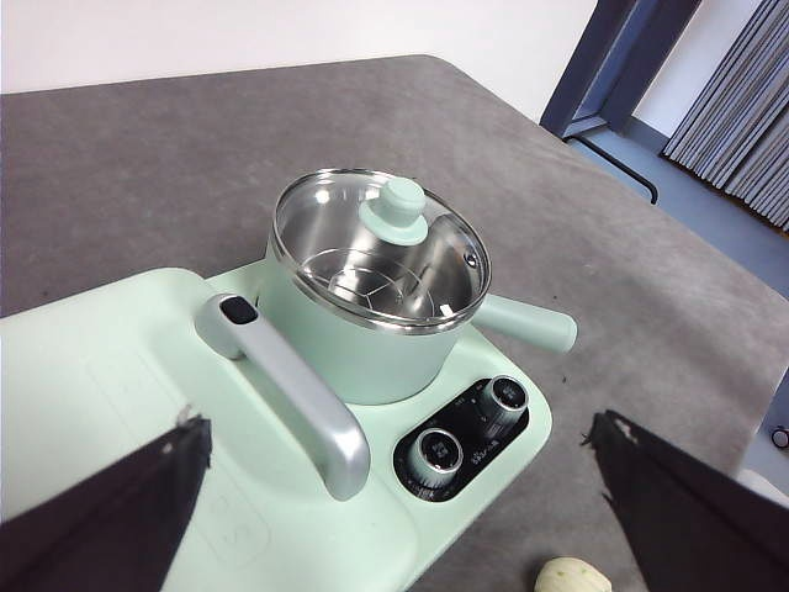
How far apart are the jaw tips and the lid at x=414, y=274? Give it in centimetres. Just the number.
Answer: 26.8
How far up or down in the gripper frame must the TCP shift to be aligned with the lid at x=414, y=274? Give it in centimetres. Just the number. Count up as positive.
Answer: -5.0
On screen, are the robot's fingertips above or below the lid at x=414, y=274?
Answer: below
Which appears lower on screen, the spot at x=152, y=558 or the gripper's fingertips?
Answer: the spot at x=152, y=558
